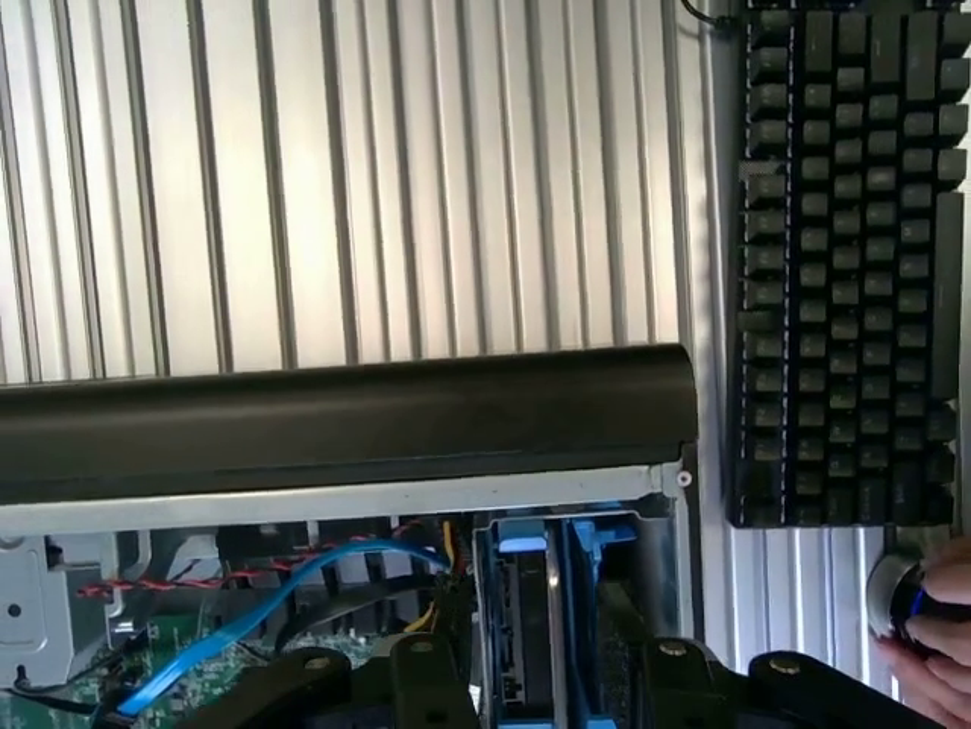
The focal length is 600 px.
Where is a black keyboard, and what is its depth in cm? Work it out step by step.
Pixel: (847, 295)
Endpoints: (735, 261), (961, 267)
Apparent size = sqrt((961 - 735)^2 + (267 - 261)^2) = 226 px
Real size: about 12.1 cm
Distance from the camera = focal length * real size / apparent size = 600 * 12.1 / 226 = 32.1 cm
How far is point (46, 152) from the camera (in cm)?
36.0
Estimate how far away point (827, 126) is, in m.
0.319
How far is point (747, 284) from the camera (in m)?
0.332
